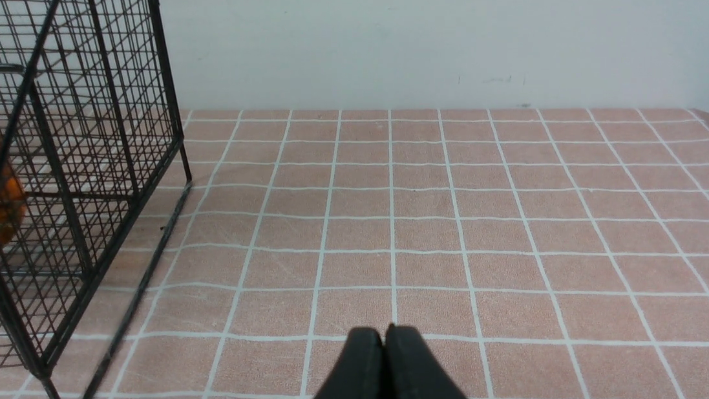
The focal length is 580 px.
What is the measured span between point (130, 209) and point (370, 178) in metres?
0.200

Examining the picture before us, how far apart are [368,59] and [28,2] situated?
309 mm

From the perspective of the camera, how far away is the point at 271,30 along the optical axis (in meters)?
0.566

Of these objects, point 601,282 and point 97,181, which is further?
point 97,181

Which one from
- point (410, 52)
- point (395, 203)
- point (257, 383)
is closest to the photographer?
point (257, 383)

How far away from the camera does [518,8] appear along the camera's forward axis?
0.553 metres

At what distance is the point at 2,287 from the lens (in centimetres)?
24.5

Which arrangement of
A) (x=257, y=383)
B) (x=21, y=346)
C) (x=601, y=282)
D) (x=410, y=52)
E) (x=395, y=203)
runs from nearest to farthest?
(x=21, y=346), (x=257, y=383), (x=601, y=282), (x=395, y=203), (x=410, y=52)

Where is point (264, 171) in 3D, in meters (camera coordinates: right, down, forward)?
(-0.078, -0.024, 0.508)

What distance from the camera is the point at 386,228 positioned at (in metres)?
0.437

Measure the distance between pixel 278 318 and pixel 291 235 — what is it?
0.087 metres

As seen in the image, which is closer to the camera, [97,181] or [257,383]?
[257,383]

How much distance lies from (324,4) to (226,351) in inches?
13.67

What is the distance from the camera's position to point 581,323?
0.353 metres

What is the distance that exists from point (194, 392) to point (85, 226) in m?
0.166

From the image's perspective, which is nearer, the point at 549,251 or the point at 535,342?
the point at 535,342

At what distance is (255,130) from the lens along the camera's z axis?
574 millimetres

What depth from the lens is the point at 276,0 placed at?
549mm

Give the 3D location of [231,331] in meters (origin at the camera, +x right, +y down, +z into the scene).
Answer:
(-0.073, 0.079, 0.348)

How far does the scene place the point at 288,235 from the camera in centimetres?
42.9

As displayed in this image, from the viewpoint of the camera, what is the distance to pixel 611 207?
18.05 inches

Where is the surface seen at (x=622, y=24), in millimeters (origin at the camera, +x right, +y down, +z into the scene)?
(254, -166, 561)

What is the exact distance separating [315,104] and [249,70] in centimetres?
7.3
